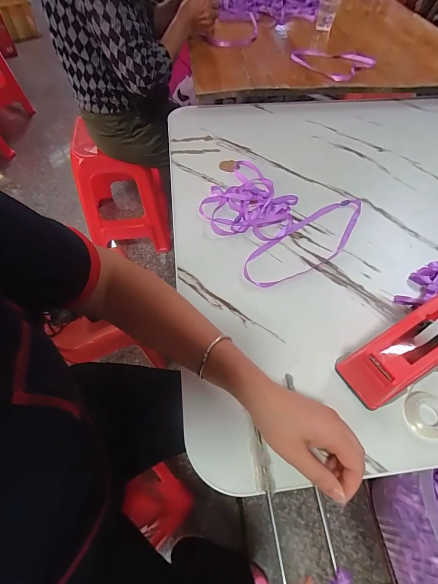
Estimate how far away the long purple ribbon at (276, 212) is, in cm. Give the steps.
Endpoints: (199, 204), (340, 253)
Physical span ≈ 26.2 cm
Span in pixels = √((340 - 199)² + (253 - 204)²) = 149 px
Focal length ≈ 300 px
Distance = focal length · physical span / span in pixels = 300 · 26.2 / 149 = 52.8 cm
